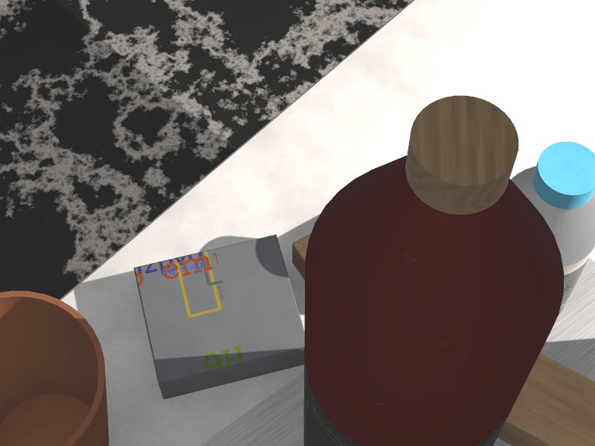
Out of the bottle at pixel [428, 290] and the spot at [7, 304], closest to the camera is the bottle at pixel [428, 290].
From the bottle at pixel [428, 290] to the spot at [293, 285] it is 11.8 inches.
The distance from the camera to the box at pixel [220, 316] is 23.0 inches.
